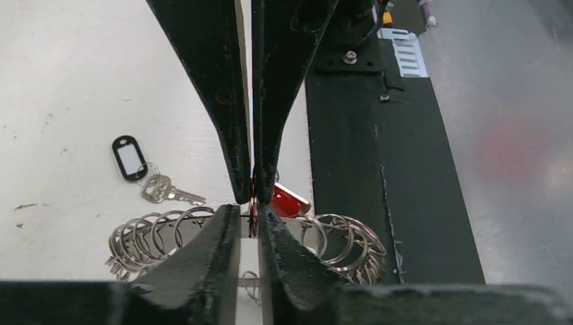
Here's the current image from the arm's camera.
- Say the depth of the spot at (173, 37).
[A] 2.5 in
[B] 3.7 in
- B
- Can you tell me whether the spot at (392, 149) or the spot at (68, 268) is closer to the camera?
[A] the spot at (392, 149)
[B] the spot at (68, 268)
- B
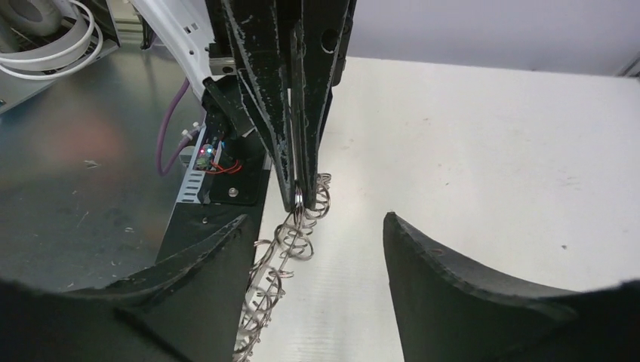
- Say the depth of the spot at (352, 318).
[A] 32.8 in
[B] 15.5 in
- B
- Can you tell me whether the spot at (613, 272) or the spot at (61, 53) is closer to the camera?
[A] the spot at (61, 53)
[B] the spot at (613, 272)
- B
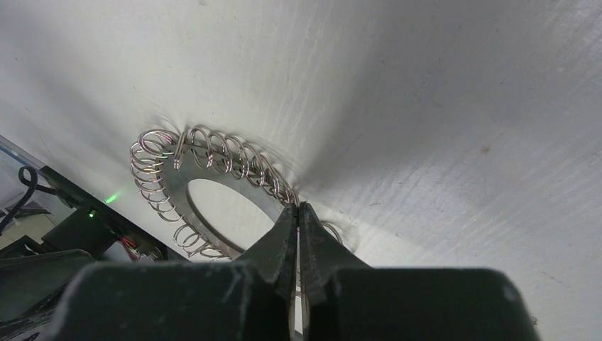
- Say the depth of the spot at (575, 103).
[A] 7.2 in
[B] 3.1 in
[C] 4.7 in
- B
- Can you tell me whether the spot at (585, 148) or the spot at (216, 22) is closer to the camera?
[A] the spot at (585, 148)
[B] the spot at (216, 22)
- A
